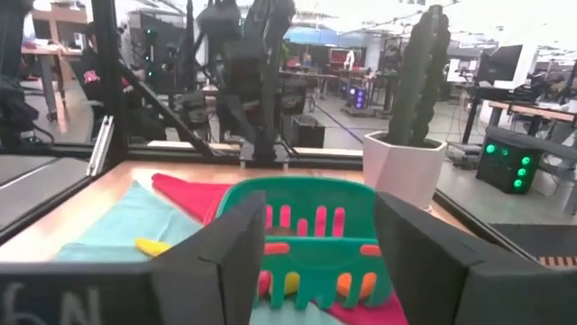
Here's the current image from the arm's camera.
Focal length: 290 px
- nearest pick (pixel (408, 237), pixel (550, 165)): pixel (408, 237)
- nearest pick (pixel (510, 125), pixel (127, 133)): pixel (127, 133)
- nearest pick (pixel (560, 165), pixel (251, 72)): pixel (251, 72)
